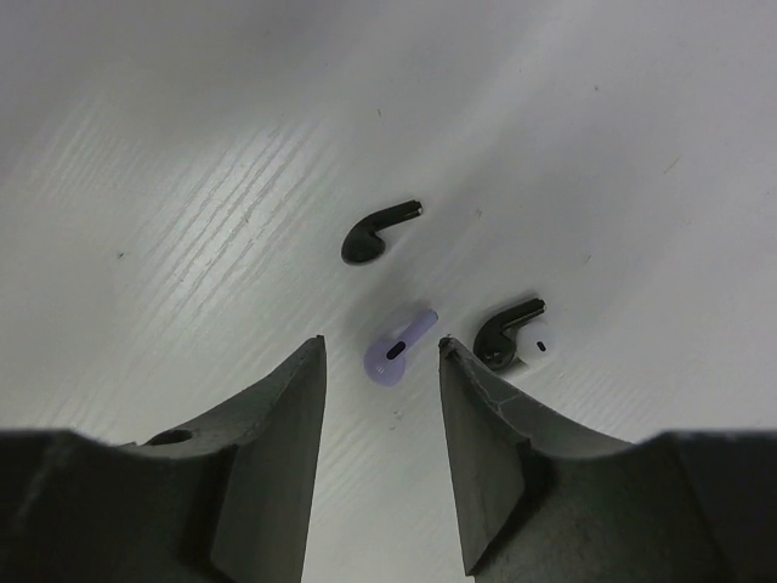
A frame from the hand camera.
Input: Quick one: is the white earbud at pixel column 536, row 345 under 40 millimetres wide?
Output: Yes
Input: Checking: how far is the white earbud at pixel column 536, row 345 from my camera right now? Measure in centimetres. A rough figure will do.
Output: 17 centimetres
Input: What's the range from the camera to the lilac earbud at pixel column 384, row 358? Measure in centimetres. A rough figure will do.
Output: 17 centimetres
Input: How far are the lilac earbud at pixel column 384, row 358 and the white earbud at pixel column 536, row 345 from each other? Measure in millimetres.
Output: 54 millimetres
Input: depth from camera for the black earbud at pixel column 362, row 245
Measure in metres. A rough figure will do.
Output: 0.16 metres
